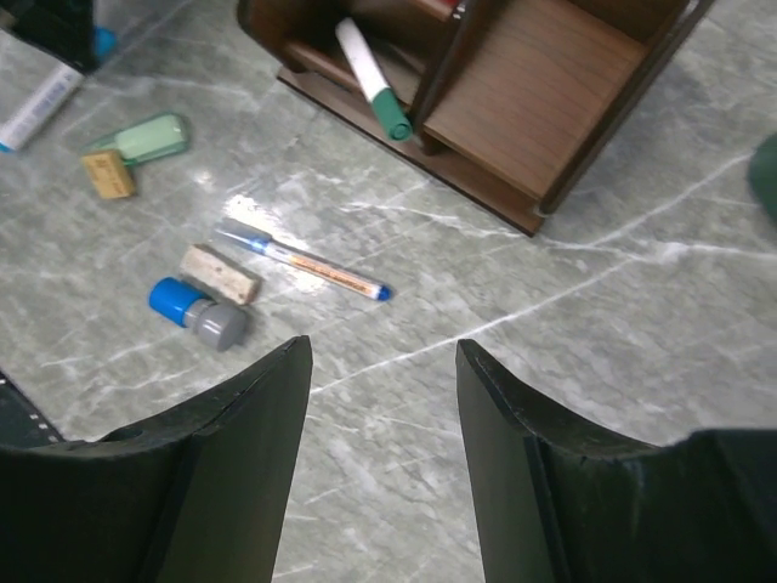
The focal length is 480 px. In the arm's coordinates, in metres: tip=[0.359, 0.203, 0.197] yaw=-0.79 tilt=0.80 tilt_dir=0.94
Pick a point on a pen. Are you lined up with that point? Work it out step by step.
Pen: at (236, 231)
Where the gripper would land, going straight down: (436, 292)
Gap right in the picture ≈ -0.143 m
Gap up in the picture ≈ 0.042 m
Picture right, in the arm's axes = (cos(yaw), sin(yaw)) = (cos(-0.79), sin(-0.79)) = (0.704, -0.710)
Picture up, in the arm's axes = (-sin(yaw), cos(yaw)) = (0.710, 0.704)
Move = gap right × picture right + gap up × picture up = -0.143 × (0.704, -0.710) + 0.042 × (0.710, 0.704) = (-0.071, 0.131) m
New position = tip + move = (0.359, 0.203) + (-0.071, 0.131) = (0.288, 0.334) m
Distance to move = √((-0.071)² + 0.131²) = 0.149 m
Lined up (within 0.02 m)? 0.149 ≥ 0.02, so no
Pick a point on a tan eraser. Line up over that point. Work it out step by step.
Tan eraser: at (203, 264)
Where the gripper would land, going straight down: (436, 292)
Gap right in the picture ≈ -0.166 m
Gap up in the picture ≈ 0.019 m
Picture right, in the arm's axes = (cos(yaw), sin(yaw)) = (cos(-0.79), sin(-0.79)) = (0.704, -0.710)
Picture up, in the arm's axes = (-sin(yaw), cos(yaw)) = (0.710, 0.704)
Move = gap right × picture right + gap up × picture up = -0.166 × (0.704, -0.710) + 0.019 × (0.710, 0.704) = (-0.103, 0.131) m
New position = tip + move = (0.359, 0.203) + (-0.103, 0.131) = (0.256, 0.334) m
Distance to move = √((-0.103)² + 0.131²) = 0.167 m
Lined up before moving (within 0.02 m)? 0.167 ≥ 0.02, so no
